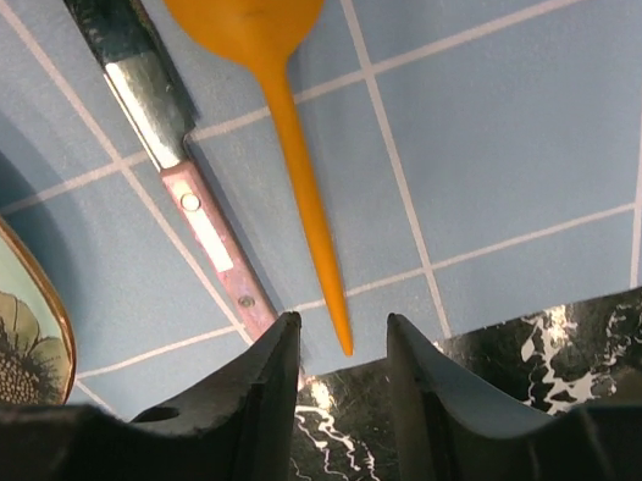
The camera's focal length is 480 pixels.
If the camera stays put, does the pale green flower-printed plate @ (14, 342) need to go right or left to end up horizontally centred?
right
in the image, relative to the slim orange utensil @ (249, 12), is the pale green flower-printed plate @ (14, 342) left or right?
left
Quick check: if the gripper pushes 4 in straight ahead, do the fingertips go beyond the slim orange utensil @ (249, 12)?
yes
For the pale green flower-printed plate @ (14, 342) to reach the slim orange utensil @ (249, 12), which vertical direction in the image does it need to move?
up
does moving the slim orange utensil @ (249, 12) to the pale green flower-printed plate @ (14, 342) mean bringing it closer to the camera or farther from the camera?
farther
